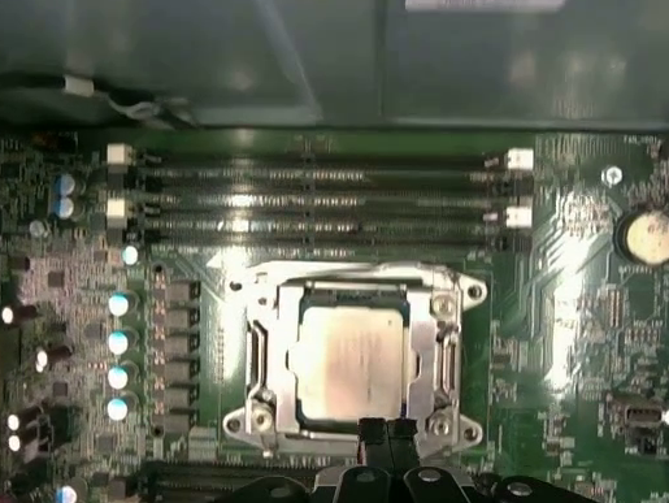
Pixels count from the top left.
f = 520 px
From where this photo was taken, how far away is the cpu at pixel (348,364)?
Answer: Looking through the camera, the cpu at pixel (348,364) is about 19.7 cm away.
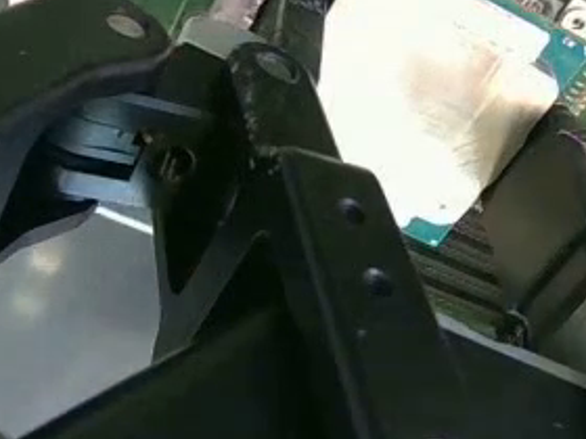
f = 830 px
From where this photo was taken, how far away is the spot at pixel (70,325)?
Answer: Looking through the camera, the spot at pixel (70,325) is about 22.1 cm away.
